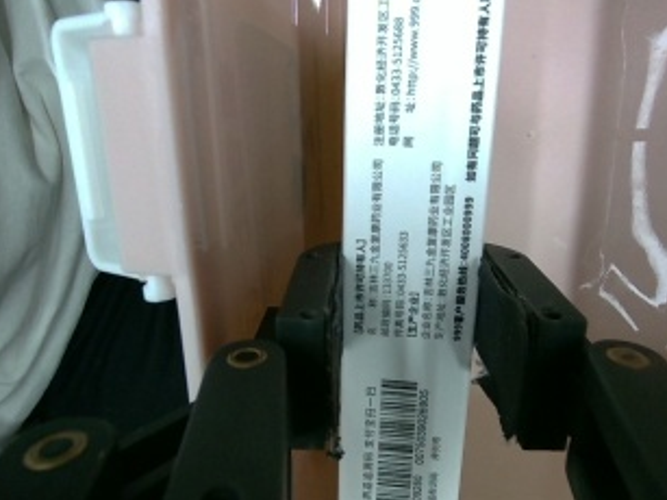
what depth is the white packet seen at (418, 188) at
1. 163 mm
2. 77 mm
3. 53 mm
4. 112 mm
2
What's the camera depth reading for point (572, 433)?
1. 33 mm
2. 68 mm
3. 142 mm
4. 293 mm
2
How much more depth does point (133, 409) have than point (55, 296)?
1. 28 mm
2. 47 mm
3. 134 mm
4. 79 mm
2
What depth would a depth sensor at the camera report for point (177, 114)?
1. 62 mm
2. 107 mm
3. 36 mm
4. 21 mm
1
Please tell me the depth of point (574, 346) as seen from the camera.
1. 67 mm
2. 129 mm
1
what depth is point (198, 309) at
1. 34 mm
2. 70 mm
2
